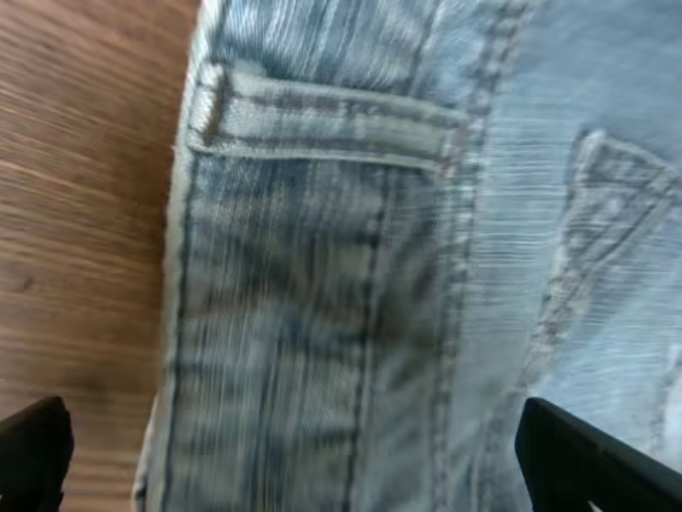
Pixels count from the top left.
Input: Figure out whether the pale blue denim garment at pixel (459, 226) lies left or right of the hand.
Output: right
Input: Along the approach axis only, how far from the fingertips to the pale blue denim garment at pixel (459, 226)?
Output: 0.059 m
